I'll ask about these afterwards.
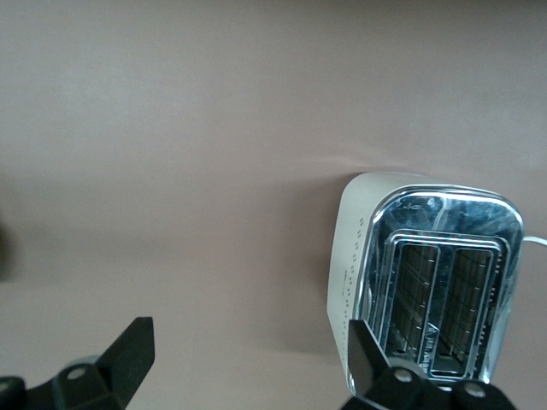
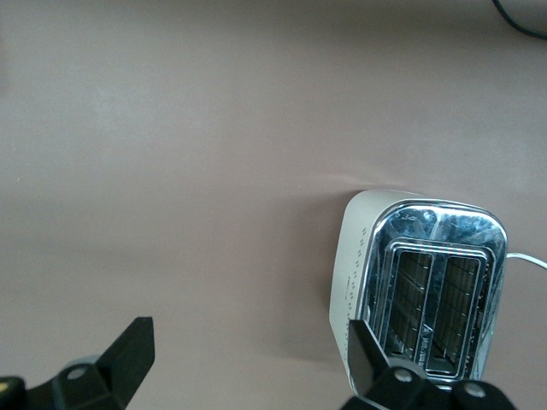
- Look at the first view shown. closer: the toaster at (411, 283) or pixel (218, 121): toaster at (411, 283)
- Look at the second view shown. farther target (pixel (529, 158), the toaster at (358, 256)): pixel (529, 158)
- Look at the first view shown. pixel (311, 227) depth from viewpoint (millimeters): 494
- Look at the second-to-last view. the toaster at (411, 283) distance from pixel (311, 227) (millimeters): 172
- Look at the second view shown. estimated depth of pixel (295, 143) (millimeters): 516
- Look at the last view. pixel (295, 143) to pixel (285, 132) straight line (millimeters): 23
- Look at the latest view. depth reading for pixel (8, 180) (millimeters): 525
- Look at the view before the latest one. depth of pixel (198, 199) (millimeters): 487
